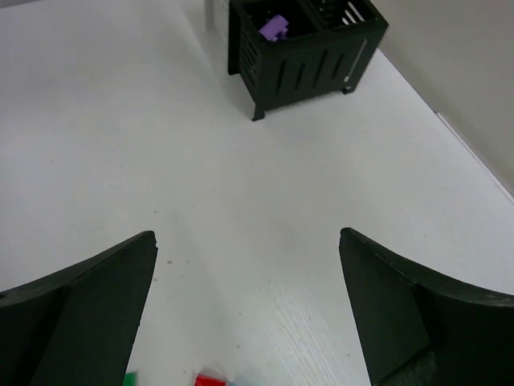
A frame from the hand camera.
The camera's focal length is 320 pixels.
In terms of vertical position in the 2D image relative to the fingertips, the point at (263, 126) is further up.
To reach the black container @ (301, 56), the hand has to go right.
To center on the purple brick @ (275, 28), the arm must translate right.
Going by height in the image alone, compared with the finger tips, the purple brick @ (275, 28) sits higher.
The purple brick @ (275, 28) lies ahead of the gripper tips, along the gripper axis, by 32.1 centimeters.
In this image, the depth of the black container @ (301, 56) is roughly 40.3 centimeters.
